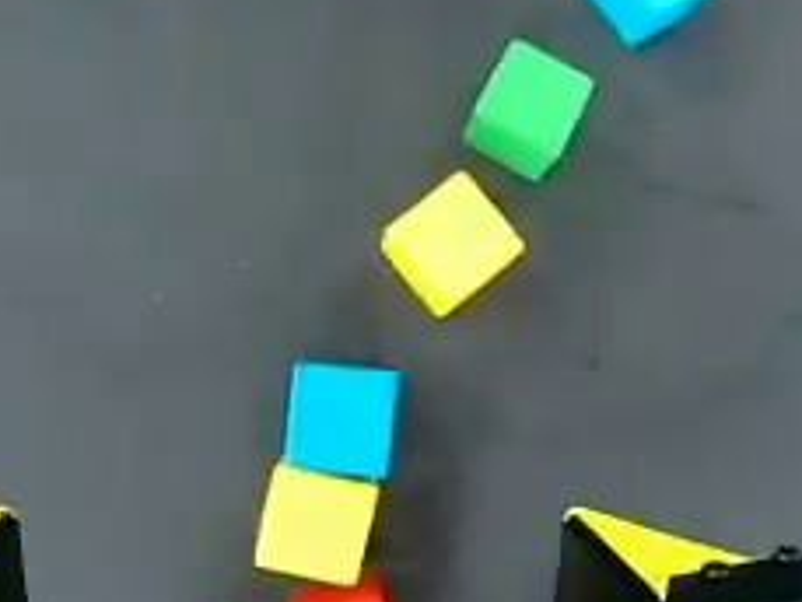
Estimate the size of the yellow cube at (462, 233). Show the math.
True span ~ 3.3 cm
Opposite edges: (408, 278), (495, 208)
Apparent span = sqrt((495 - 408)**2 + (278 - 208)**2) = 112 px
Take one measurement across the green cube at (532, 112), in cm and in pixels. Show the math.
True span ~ 3.0 cm
Opposite edges: (483, 88), (571, 132)
Apparent span = sqrt((571 - 483)**2 + (132 - 88)**2) = 98 px
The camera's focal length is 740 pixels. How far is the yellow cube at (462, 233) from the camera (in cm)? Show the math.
Distance from the camera = focal length * true span / apparent span = 740 * 3.3 / 112 = 21.8 cm
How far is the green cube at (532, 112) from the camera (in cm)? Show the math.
Distance from the camera = focal length * true span / apparent span = 740 * 3.0 / 98 = 22.7 cm
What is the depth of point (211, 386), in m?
0.239
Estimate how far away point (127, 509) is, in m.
0.234
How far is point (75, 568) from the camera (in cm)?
23.1
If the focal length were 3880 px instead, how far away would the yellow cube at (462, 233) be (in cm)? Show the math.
Distance from the camera = focal length * true span / apparent span = 3880 * 3.3 / 112 = 114.3 cm
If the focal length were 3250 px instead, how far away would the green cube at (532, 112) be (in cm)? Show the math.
Distance from the camera = focal length * true span / apparent span = 3250 * 3.0 / 98 = 99.5 cm
